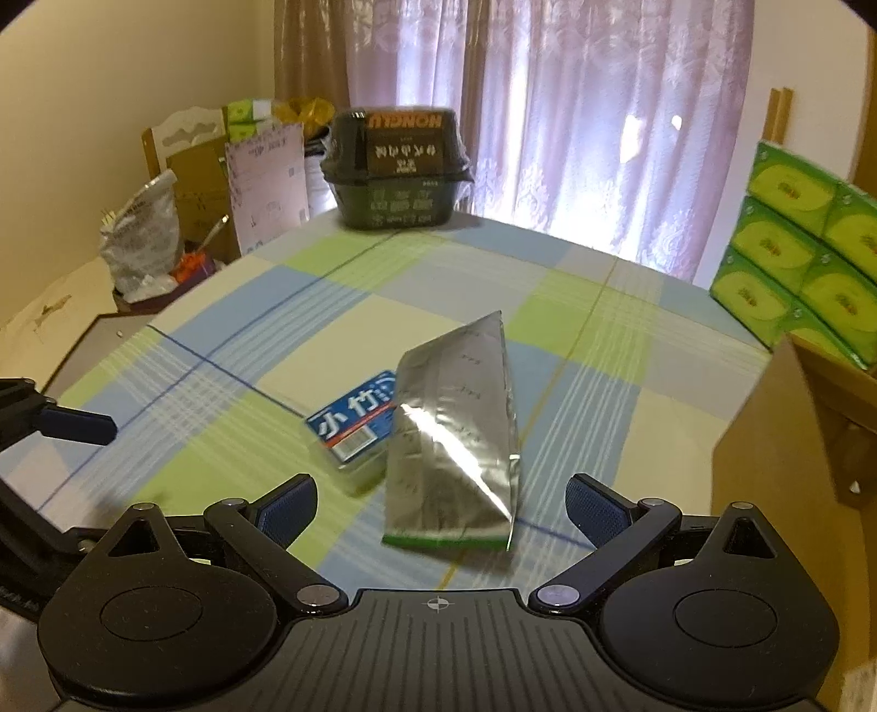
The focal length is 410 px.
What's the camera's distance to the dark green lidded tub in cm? That's 48.4 centimeters.
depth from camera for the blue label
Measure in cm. I'd estimate 26.5 centimeters.
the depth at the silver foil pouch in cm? The depth is 23.7 centimeters.
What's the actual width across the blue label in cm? I'd say 5.7 centimeters.
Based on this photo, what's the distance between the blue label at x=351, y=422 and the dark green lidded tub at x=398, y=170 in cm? Just about 37.0 centimeters.
